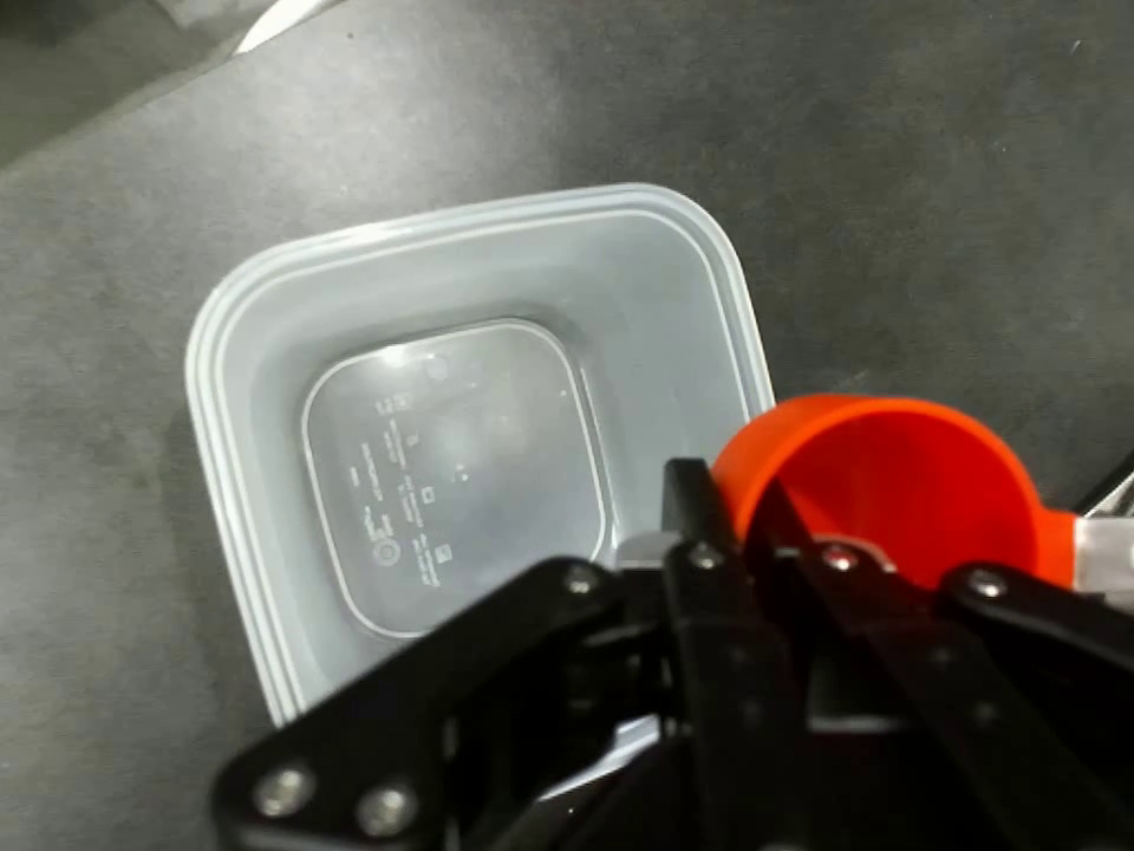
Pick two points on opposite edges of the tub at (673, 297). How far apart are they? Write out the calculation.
Actual size ≈ 17.1 cm
Edge pixels: (211, 503), (762, 353)
Size in the image = √((762 − 211)² + (503 − 353)²) = 571 px
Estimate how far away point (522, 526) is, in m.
0.347
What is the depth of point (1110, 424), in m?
0.469
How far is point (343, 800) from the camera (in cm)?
8.1
